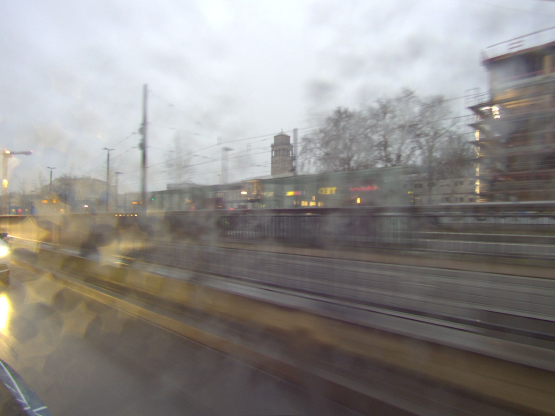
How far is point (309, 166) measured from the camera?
2606 inches

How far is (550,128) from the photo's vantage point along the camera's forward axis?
36164 millimetres

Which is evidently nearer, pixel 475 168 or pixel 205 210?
pixel 205 210

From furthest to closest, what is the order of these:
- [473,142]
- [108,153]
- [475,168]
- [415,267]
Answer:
[475,168]
[473,142]
[108,153]
[415,267]

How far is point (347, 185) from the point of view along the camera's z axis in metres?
12.9

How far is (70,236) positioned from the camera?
9243mm

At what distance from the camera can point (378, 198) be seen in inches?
475

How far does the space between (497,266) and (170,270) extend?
537 inches

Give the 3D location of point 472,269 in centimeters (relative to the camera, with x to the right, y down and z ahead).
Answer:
(434, 132, 760)

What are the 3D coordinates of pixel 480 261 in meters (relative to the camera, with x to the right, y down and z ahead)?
(4.46, 1.14, 7.48)

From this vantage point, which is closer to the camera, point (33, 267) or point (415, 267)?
point (415, 267)

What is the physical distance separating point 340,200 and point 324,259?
11.7ft

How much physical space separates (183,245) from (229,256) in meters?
3.52

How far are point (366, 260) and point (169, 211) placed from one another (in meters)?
15.7

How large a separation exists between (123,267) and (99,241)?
46.1ft

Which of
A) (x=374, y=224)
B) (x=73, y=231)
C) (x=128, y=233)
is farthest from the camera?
(x=374, y=224)

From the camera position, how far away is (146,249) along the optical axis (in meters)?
18.6

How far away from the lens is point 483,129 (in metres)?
41.8

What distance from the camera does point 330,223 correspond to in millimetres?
12138

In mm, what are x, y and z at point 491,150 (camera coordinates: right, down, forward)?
(25058, -6520, 39999)

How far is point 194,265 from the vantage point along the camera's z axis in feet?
49.6

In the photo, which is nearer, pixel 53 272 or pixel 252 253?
pixel 53 272

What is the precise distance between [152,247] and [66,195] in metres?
21.1
